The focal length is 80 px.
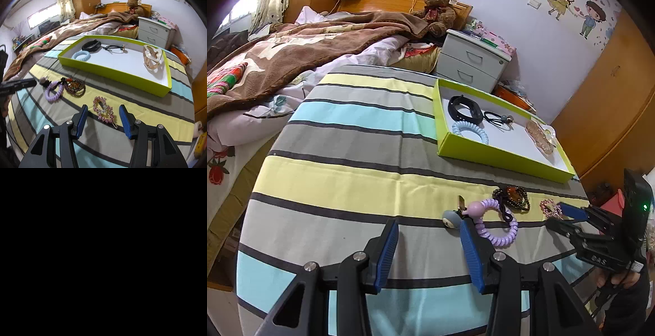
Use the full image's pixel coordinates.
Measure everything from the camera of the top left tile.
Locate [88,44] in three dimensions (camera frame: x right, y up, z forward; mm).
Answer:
(-50, 146, 241)

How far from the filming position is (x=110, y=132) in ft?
0.340

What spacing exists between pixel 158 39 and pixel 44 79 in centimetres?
97.9

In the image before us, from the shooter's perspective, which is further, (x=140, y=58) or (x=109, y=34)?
(x=109, y=34)

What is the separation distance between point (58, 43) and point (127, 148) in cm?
68.1

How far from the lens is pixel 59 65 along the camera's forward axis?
20.9 centimetres

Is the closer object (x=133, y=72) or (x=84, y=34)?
(x=133, y=72)

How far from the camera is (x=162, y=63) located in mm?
165

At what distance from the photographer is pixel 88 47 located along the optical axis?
0.244 m

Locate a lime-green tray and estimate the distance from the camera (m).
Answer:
[116, 76], 0.140 m

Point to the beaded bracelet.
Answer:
(75, 87)

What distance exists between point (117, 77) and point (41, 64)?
0.297 metres

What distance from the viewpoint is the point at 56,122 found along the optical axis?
116mm

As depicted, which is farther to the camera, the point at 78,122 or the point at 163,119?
the point at 163,119

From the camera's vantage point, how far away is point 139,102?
0.414 ft

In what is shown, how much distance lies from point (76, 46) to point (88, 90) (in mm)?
177

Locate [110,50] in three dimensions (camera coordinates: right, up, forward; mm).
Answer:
(24, 111, 222)

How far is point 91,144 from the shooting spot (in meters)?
0.094

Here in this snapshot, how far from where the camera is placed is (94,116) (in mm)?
120
